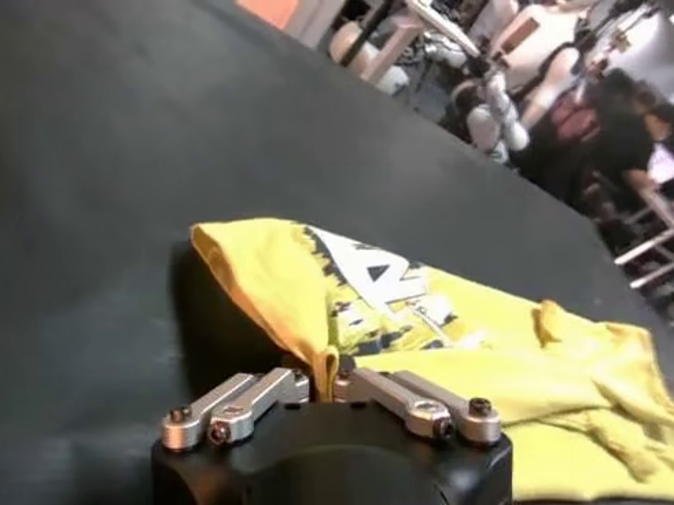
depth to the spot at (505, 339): 0.394 m
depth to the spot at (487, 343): 0.375 m
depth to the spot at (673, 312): 4.408 m
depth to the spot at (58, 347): 0.169 m
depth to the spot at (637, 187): 3.361 m
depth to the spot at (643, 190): 3.345 m
